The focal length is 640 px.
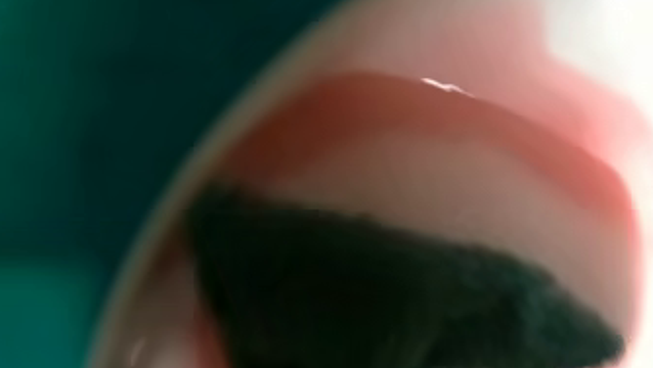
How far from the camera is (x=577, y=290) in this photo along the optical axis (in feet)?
0.325

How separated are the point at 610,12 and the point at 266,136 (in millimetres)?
50

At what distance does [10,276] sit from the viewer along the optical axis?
9.7 cm

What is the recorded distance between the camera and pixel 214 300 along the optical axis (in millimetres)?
95

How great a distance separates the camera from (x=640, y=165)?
0.304ft

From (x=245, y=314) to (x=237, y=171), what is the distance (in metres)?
0.021

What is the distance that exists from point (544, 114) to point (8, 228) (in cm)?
8.0

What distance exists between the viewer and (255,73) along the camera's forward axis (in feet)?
0.285

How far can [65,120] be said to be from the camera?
0.290 feet

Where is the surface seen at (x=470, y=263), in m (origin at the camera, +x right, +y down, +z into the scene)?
(0.021, 0.012, 0.094)

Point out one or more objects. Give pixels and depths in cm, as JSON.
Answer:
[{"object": "dark cloth", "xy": [376, 304], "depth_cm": 9.1}]

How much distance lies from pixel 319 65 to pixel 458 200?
28 millimetres

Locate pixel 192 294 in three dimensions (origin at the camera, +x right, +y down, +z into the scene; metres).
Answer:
(-0.021, 0.017, 0.098)

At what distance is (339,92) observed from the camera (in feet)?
0.293

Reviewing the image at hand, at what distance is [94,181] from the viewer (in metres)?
0.092
